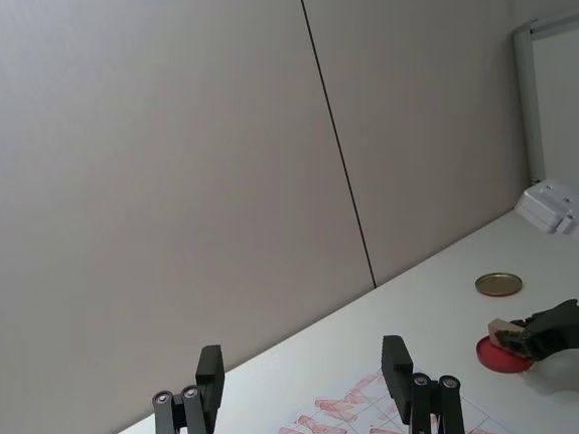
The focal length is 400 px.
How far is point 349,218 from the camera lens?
27.05 inches

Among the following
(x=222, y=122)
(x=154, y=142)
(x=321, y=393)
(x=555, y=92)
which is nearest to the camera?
(x=321, y=393)

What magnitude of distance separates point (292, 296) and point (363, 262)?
0.495ft

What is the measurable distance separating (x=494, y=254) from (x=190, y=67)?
592 mm

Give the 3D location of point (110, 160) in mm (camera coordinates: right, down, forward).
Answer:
(-225, -71, 491)

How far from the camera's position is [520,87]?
2.796 ft

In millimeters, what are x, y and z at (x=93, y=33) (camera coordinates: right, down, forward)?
(-232, -217, 464)

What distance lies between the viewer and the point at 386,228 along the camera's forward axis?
0.730 m

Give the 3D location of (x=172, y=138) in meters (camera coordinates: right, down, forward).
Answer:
(-0.155, -0.104, 0.525)

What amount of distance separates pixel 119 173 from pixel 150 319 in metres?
0.203

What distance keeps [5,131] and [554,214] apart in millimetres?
563

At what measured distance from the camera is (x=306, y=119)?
0.621 m

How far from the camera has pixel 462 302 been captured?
59.6 cm

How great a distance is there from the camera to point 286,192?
0.620 meters

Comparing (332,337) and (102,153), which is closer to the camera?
(102,153)

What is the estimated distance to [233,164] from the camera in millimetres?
572

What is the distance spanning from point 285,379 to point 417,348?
178 mm

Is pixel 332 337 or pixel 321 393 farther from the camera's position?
pixel 332 337

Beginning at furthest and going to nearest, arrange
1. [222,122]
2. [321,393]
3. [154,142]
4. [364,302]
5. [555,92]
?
1. [555,92]
2. [364,302]
3. [222,122]
4. [154,142]
5. [321,393]

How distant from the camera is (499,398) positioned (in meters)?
0.430

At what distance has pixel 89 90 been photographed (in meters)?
0.469

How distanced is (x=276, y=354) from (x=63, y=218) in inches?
13.27

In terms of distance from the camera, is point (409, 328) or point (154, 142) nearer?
point (154, 142)
